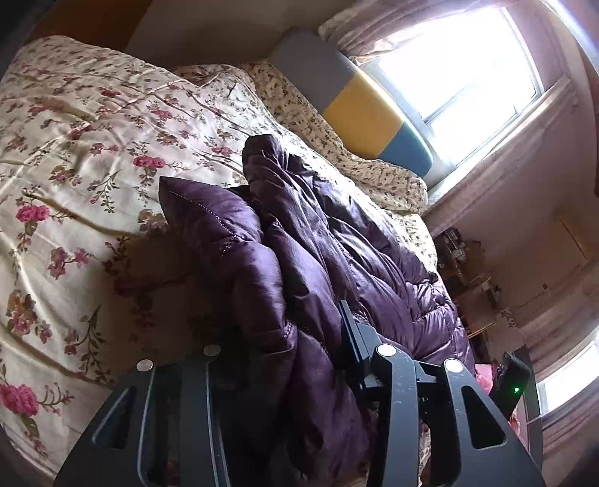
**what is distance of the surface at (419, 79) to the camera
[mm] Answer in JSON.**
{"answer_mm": 1056}

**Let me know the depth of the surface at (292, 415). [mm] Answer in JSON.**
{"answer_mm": 71}

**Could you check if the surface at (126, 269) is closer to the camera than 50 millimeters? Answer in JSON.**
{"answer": false}

